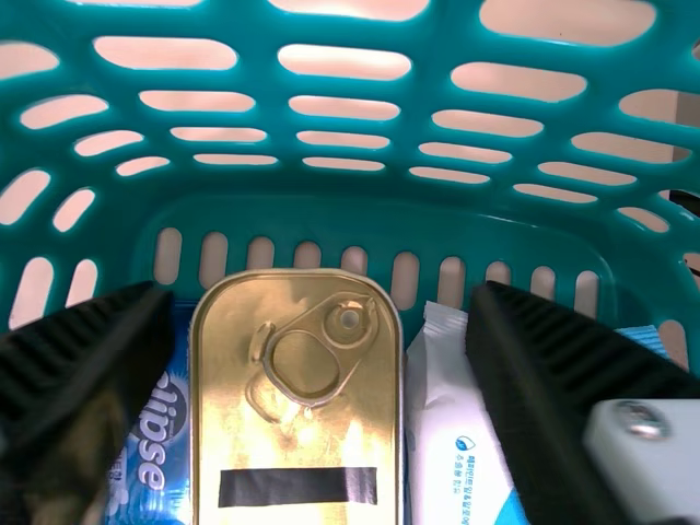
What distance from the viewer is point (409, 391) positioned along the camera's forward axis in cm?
12.9

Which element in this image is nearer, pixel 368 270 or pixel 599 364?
pixel 599 364

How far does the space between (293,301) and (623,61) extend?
88 mm

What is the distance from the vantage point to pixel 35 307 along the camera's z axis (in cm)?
12.4

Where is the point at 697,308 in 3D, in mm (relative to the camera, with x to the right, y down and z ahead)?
(110, 17, 134)

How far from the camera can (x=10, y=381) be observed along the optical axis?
0.076 m

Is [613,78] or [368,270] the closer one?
[613,78]

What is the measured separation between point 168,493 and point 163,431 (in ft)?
0.068

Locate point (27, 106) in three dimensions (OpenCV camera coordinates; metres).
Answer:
(-0.070, -0.032, 0.092)

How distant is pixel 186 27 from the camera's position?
0.073 metres

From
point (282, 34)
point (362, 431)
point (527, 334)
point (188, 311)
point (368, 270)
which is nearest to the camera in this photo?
point (282, 34)

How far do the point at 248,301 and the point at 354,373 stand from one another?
3.5cm

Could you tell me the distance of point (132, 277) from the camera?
0.160 metres

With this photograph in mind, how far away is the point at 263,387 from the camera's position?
11.6 cm

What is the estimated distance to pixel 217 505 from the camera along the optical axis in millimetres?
114

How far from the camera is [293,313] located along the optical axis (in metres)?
0.115

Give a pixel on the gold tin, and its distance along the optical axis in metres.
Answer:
[299, 438], 0.116 metres

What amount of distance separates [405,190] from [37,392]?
119 mm
